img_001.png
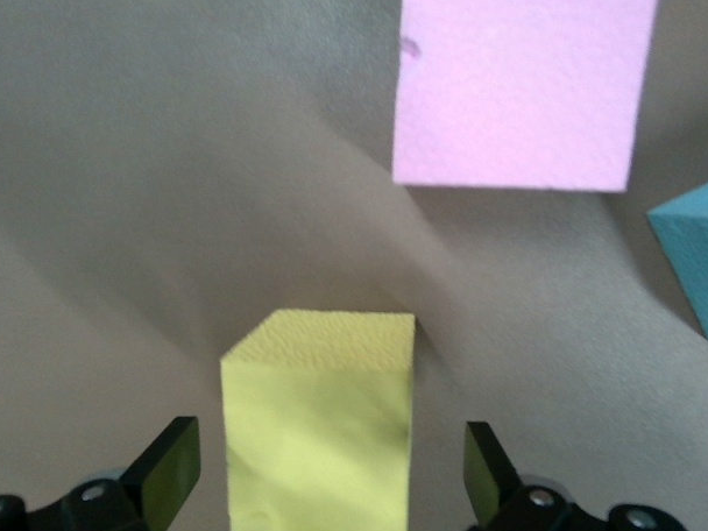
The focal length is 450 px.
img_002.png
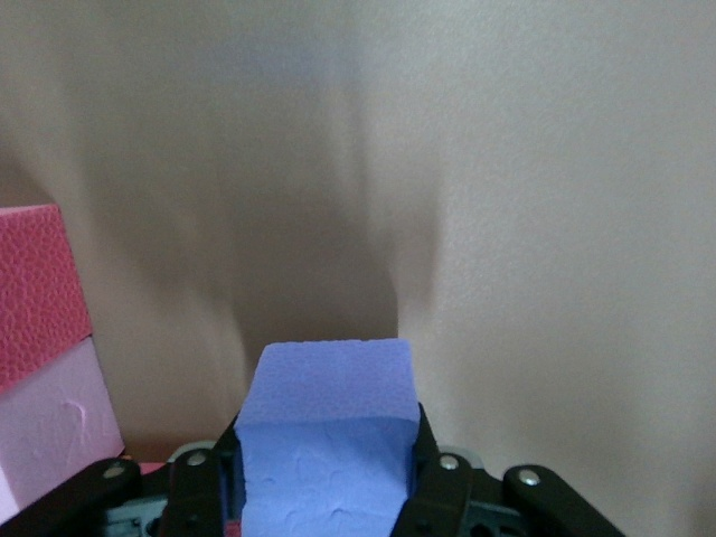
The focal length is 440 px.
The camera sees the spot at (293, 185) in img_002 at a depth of 6.9 inches.
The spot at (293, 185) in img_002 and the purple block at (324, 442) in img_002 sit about 3.9 inches from each other.
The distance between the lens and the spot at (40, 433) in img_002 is 6.5 inches.
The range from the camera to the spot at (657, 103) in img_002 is 6.4 inches.
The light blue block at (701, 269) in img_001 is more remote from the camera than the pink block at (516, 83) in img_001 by 1.5 inches.
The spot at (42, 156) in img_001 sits 7.9 inches from the camera.
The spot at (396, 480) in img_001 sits 5.4 inches from the camera.
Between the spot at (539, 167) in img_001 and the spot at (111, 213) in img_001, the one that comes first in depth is the spot at (539, 167) in img_001.
